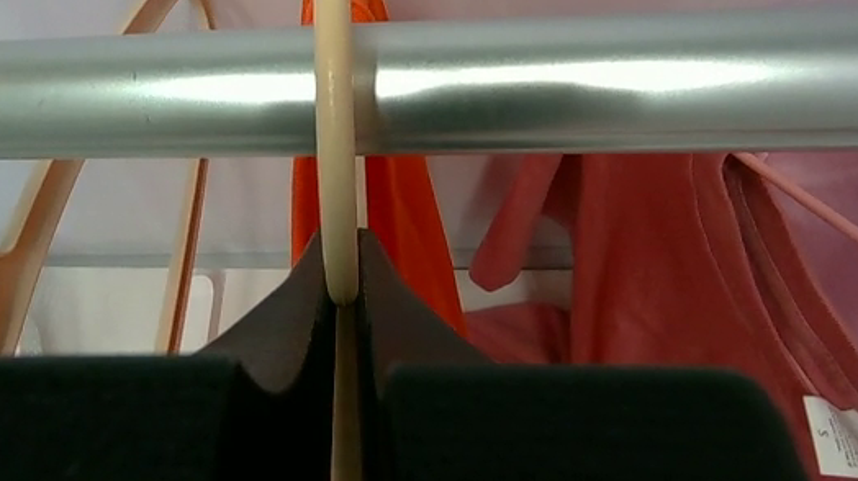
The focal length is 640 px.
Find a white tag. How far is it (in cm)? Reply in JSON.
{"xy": [840, 436], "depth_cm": 22.2}
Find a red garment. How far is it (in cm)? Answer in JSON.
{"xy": [644, 269], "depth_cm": 33.6}
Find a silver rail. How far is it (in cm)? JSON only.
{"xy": [611, 80], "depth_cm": 10.6}
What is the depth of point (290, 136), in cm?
11.7
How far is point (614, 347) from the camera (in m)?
0.383
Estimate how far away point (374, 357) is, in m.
0.075
